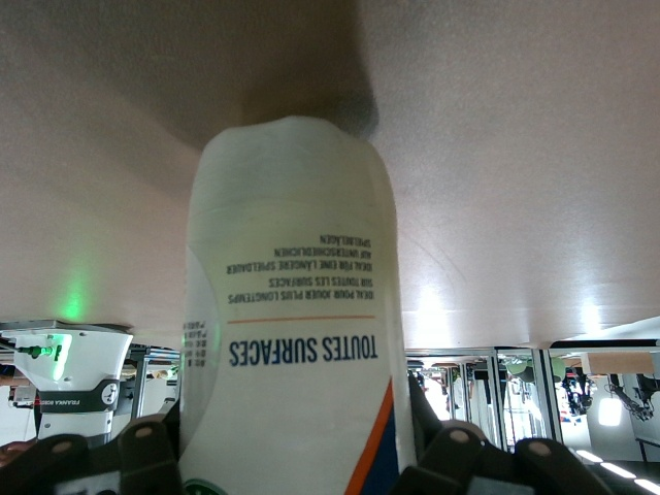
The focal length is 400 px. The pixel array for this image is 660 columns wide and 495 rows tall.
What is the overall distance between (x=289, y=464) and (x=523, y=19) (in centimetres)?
12.6

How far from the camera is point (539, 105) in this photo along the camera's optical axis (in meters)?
0.133

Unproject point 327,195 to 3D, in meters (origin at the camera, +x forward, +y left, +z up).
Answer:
(0.117, 0.002, 0.016)

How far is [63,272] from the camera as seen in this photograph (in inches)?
13.69

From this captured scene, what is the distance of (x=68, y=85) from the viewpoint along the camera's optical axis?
123 millimetres

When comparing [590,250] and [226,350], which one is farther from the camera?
[590,250]

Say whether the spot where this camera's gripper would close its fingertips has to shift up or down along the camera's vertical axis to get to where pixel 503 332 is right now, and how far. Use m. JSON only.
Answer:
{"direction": "down", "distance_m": 0.108}

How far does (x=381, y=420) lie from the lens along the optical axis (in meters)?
0.107

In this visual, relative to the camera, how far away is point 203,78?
0.396 ft

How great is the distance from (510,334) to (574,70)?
869 millimetres

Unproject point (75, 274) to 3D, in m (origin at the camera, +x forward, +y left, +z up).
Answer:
(0.356, 0.231, -0.021)

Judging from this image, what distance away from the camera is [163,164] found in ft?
0.556

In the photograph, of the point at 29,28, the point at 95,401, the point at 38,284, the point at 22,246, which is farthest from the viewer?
the point at 95,401

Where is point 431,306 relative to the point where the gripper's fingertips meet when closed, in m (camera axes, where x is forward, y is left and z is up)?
(0.349, -0.137, -0.008)

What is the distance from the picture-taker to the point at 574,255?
0.981 ft

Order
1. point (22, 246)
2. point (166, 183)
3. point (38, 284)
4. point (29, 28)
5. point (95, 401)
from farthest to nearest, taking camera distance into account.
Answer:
1. point (95, 401)
2. point (38, 284)
3. point (22, 246)
4. point (166, 183)
5. point (29, 28)

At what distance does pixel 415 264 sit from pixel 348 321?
22.0 cm

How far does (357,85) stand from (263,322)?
77 mm

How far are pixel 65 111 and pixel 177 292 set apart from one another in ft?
1.042

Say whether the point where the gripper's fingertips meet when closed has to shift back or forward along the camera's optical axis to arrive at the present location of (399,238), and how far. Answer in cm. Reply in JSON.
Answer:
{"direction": "forward", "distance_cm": 9.6}

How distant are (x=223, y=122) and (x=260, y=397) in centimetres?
9.5

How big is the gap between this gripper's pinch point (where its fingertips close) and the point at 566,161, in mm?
149

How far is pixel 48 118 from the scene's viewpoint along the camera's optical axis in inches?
5.46

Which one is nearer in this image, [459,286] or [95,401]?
[459,286]

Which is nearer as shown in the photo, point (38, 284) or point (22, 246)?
point (22, 246)

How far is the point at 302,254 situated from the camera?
0.111 meters

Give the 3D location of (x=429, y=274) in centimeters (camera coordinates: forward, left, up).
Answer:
(35.6, -8.6, -2.0)
